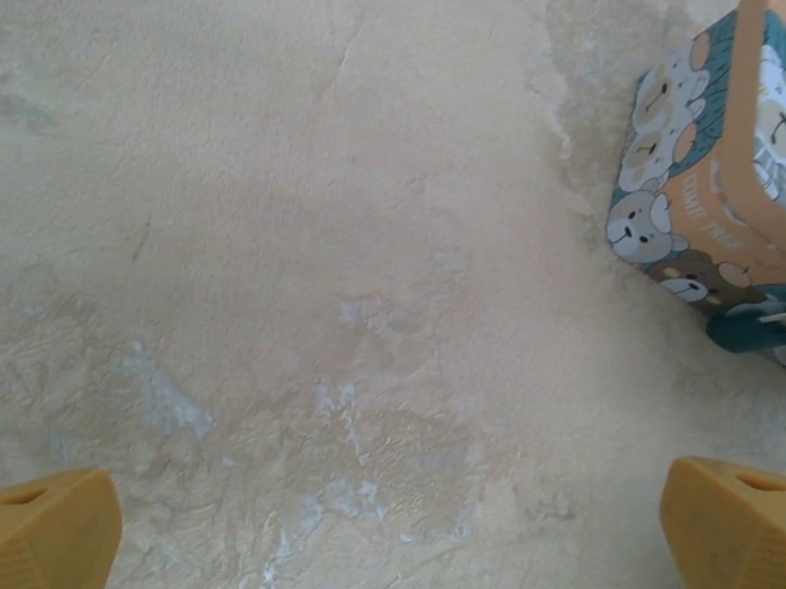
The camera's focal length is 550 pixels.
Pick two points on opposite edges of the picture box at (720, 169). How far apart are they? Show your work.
Actual size ≈ 15.7 cm
Edges: (720, 20), (720, 346)
Size in pixels = 346 - 20 = 326 px
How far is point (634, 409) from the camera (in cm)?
24.1
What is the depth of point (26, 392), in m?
0.151
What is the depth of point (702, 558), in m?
0.084
